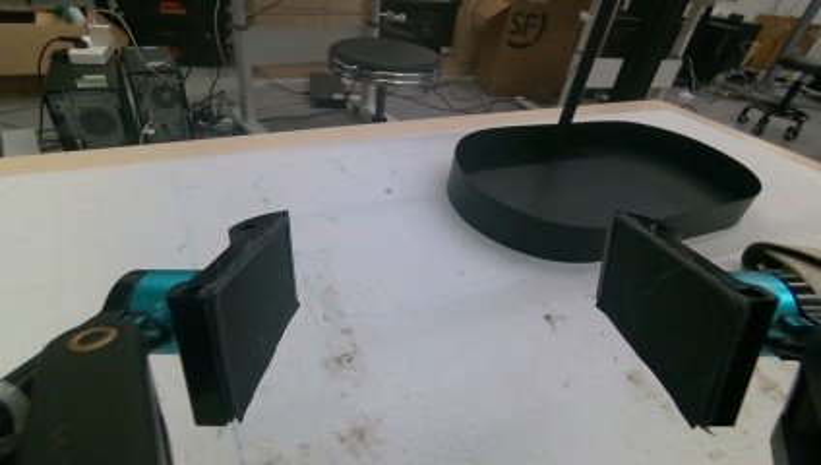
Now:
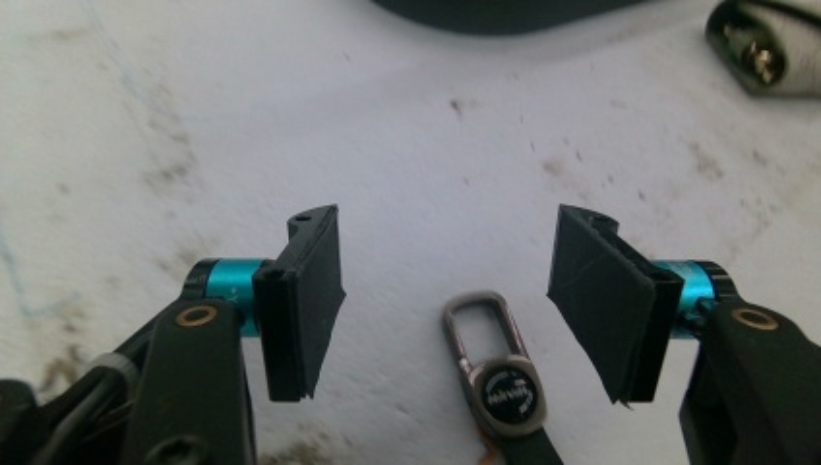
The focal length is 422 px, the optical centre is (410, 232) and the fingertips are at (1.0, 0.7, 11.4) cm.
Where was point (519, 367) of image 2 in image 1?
out of view
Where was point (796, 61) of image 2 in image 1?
out of view
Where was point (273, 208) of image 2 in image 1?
[419, 395]
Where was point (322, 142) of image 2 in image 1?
[450, 342]
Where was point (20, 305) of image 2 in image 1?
[241, 460]
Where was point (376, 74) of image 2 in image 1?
[484, 288]
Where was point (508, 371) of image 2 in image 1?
out of view
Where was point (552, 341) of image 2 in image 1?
out of view
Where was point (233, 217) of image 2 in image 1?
[389, 401]
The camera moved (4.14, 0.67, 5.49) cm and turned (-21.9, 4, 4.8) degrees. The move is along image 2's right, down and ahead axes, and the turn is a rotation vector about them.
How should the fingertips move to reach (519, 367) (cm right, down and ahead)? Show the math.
Match in image 1: out of view, so can't triangulate
Depth ≈ 12.2 cm
Right of the camera = (x − centre x) × depth / focal length = (519 − 410) × 12.2 / 422 = 3.2 cm
Down from the camera = (y − centre y) × depth / focal length = (367 − 232) × 12.2 / 422 = 3.9 cm
From the fingertips = (right, down, depth) − fingertips = (3.2, 3.9, 12.2) − (1.0, 0.7, 11.4) = (2.2, 3.2, 0.8) cm
If I closed now, would that point be between the fingertips? no
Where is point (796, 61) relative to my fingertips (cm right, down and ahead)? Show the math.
Match in image 1: out of view, so can't triangulate
Depth ≈ 21.2 cm
Right of the camera ≈ 19.6 cm
Down from the camera ≈ -8.7 cm
From the fingertips = (right, down, depth) − fingertips = (19.6, -8.7, 21.2) − (1.0, 0.7, 11.4) = (18.6, -9.4, 9.8) cm
If I closed now, would that point be between the fingertips? no
